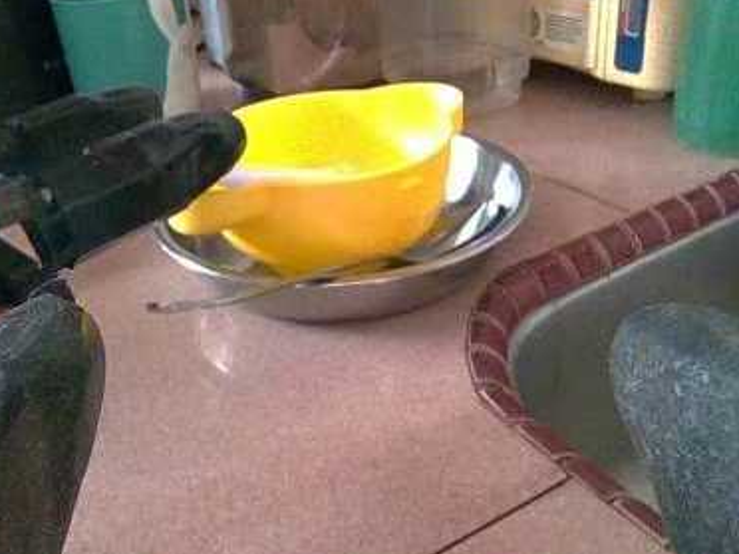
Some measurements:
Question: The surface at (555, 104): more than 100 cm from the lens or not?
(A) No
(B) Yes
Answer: A

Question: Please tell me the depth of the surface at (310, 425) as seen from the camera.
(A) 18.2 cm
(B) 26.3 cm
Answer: B

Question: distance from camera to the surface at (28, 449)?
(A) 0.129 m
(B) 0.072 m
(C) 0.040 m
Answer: B

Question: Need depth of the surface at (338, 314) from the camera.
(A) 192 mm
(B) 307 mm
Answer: B

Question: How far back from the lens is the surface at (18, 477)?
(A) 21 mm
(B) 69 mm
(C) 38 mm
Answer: B

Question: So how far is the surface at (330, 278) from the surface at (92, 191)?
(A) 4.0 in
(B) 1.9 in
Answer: A

